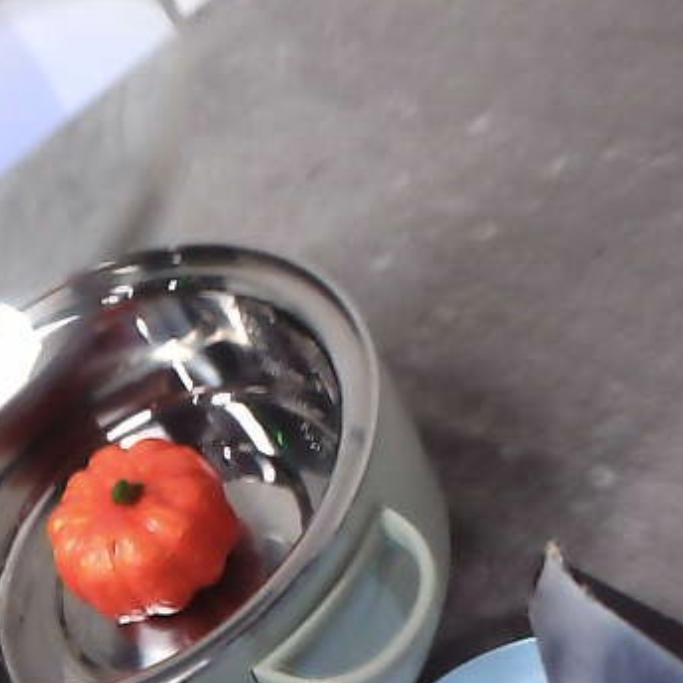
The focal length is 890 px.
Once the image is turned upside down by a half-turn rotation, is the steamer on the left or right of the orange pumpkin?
left

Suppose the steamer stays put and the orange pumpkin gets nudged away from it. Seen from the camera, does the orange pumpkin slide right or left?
left

